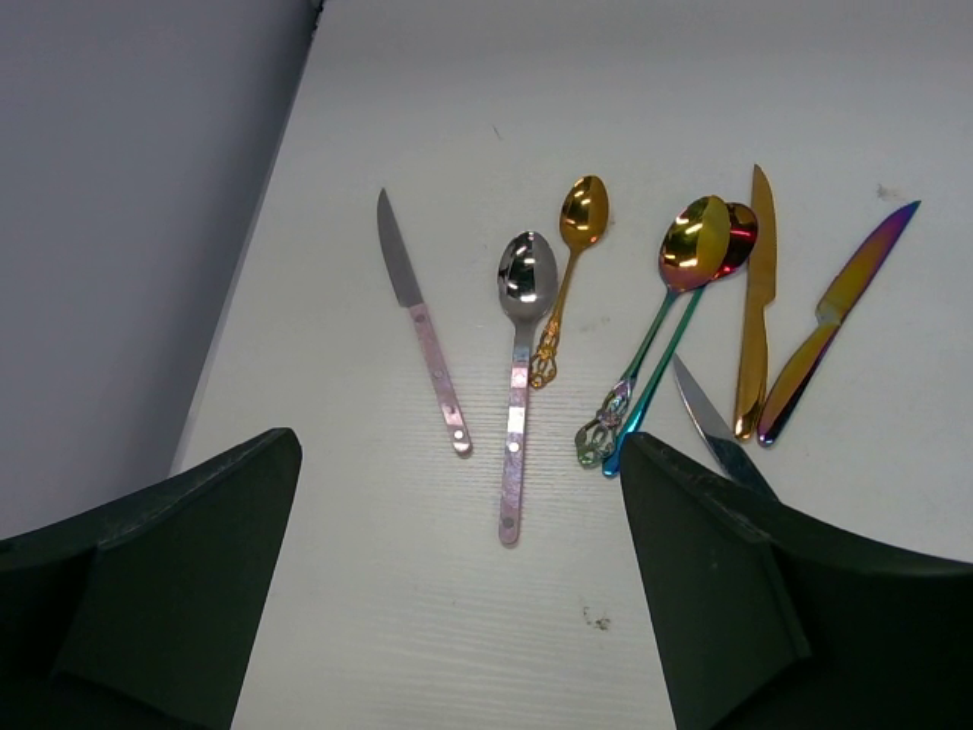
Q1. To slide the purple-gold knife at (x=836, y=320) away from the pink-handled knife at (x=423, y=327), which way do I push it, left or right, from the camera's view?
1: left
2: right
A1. 2

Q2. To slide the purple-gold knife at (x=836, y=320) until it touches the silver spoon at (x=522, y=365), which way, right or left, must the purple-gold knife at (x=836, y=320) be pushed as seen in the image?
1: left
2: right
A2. 1

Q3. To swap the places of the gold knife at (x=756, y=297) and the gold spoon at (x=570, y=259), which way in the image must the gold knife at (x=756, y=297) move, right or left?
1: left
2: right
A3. 1

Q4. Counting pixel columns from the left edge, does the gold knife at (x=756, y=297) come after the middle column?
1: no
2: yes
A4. 2

